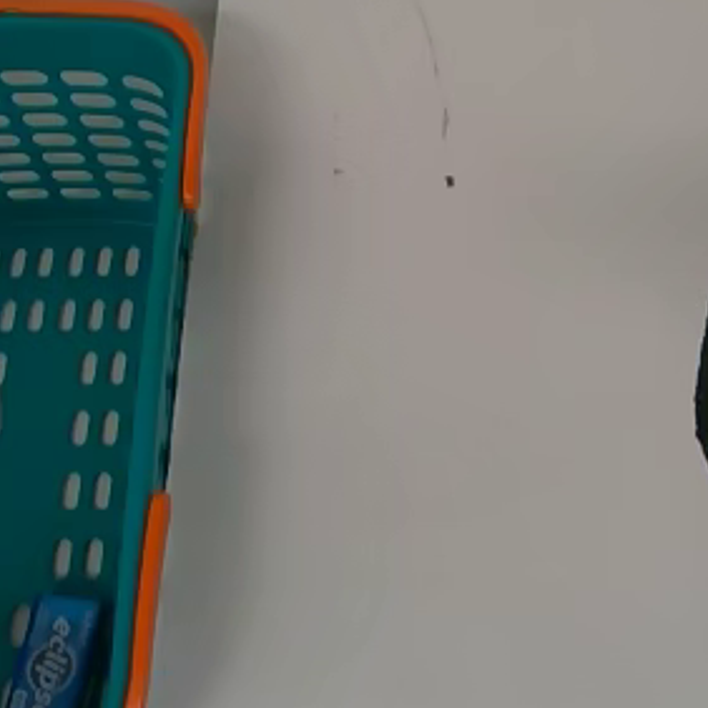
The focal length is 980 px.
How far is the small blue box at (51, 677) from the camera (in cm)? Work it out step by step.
Actual span ≈ 3.9 cm
Opposite edges: (15, 668), (86, 686)
Span in pixels = √((86 − 15)² + (686 − 668)²) = 73 px
Distance = focal length × actual span ÷ span in pixels = 980 × 3.9 ÷ 73 = 52.4 cm
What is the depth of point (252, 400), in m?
0.450
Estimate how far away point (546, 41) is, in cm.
54.3
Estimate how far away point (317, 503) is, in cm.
42.8
